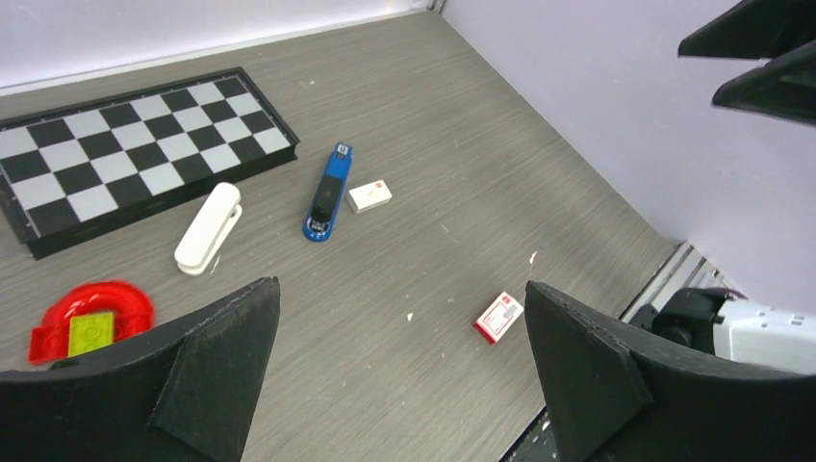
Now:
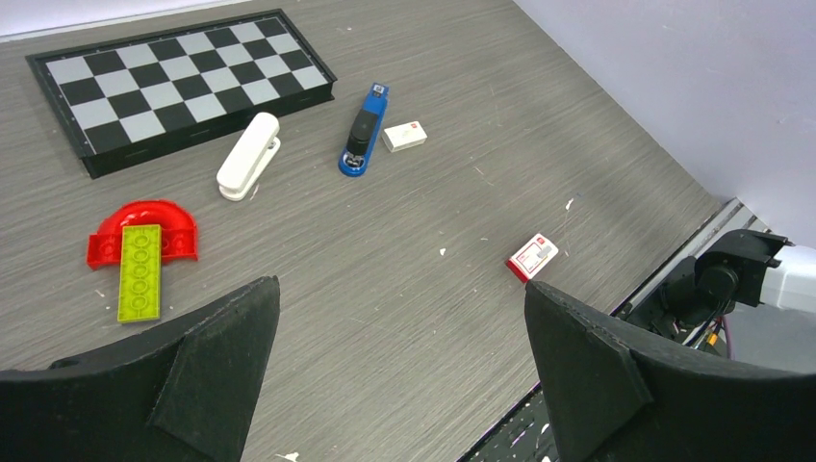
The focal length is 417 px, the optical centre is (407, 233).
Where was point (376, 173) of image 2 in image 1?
[341, 237]
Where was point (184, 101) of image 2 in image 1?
[138, 172]
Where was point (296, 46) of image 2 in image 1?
[258, 107]
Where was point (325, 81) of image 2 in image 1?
[288, 143]
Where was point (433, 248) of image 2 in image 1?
[400, 314]
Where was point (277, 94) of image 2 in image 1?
[238, 160]
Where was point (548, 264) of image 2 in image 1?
[513, 323]
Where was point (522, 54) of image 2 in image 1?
[483, 103]
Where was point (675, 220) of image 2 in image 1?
[632, 268]
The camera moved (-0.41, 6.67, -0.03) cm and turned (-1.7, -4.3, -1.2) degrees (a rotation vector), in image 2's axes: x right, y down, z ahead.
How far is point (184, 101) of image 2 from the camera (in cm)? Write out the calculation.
In image 1: (138, 172)
Lens distortion: small
Corrected for the turn = (138, 172) rotated by (1.7, 4.3, 1.2) degrees = (181, 157)
Parallax in y = 157 − 101 = 56 px
Pixels from centre = 157 − 233 = -76 px
Depth = (focal length × move down − pixels from centre × move ahead) ÷ parallax = (417 × 6.67 − (-76) × (-0.03)) ÷ 56 = (2781.39 − 2.28) ÷ 56 = 2779.11 ÷ 56 = 49.6 cm
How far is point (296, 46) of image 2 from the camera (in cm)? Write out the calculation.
In image 1: (258, 107)
Lens distortion: small
Corrected for the turn = (258, 107) rotated by (1.7, 4.3, 1.2) degrees = (294, 94)
Parallax in y = 94 − 46 = 48 px
Pixels from centre = 94 − 233 = -139 px
Depth = (focal length × move down − pixels from centre × move ahead) ÷ parallax = (417 × 6.67 − (-139) × (-0.03)) ÷ 48 = (2781.39 − 4.17) ÷ 48 = 2777.22 ÷ 48 = 57.9 cm
